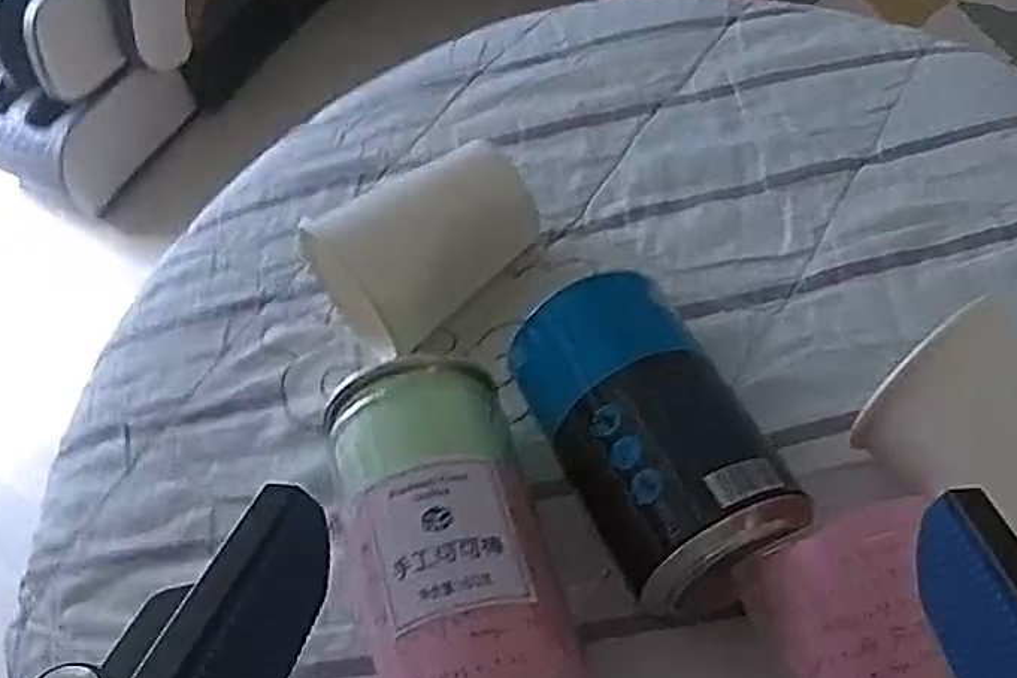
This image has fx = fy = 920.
To fit around the blue-black can, the fingers should spread 2.3 inches.
The distance from the camera to the white paper cup near [978, 409] is 10.5 inches.
Relative to the camera, the pink cup near [838, 605] sits at a depth of 9.6 inches.
